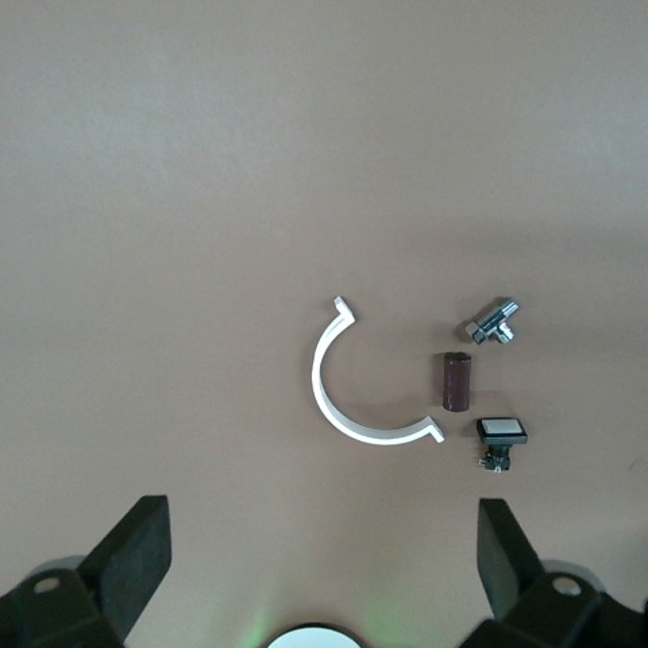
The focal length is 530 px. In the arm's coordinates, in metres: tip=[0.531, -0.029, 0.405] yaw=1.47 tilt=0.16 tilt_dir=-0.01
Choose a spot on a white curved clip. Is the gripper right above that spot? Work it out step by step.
White curved clip: at (369, 435)
Where the gripper would land: (341, 294)
Offset right in the picture ≈ 0.027 m
Offset up in the picture ≈ -0.162 m
Picture right, in the arm's axes = (cos(yaw), sin(yaw)) = (cos(1.47), sin(1.47)) = (0.101, 0.995)
Picture up, in the arm's axes = (-sin(yaw), cos(yaw)) = (-0.995, 0.101)
Move = offset right × picture right + offset up × picture up = 0.027 × (0.101, 0.995) + (-0.162) × (-0.995, 0.101) = (0.164, 0.011) m
Target = tip + move = (0.531, -0.029) + (0.164, 0.011) = (0.695, -0.018) m
Length of the move = √(0.164² + 0.011²) = 0.164 m
Lined up (within 0.02 m)? 0.164 ≥ 0.02, so no
